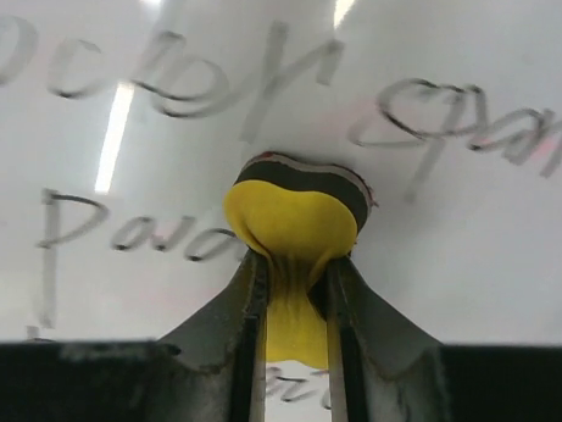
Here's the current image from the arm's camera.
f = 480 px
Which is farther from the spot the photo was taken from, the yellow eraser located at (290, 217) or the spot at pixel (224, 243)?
the spot at pixel (224, 243)
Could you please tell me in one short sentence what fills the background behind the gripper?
It is a glossy white board with dark handwriting on it.
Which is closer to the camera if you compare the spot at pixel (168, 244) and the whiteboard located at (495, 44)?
the whiteboard located at (495, 44)
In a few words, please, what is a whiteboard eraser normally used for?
Wiping marker off a whiteboard
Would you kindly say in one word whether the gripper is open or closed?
Closed
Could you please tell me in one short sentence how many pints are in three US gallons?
There are 24 US pints in three US gallons.
